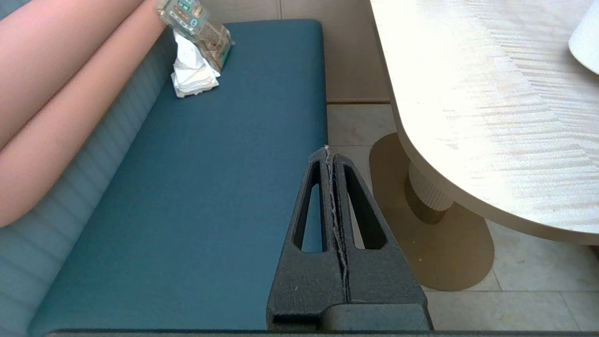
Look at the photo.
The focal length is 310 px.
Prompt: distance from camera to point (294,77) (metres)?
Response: It's 0.979 m away.

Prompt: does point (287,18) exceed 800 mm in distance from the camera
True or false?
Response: true

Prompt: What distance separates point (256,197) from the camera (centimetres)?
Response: Roughly 67.2 cm from the viewpoint.

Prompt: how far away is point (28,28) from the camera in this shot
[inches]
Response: That's 20.2 in.

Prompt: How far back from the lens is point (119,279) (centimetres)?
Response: 56.8 cm from the camera.

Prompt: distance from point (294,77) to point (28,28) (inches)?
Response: 25.3 in

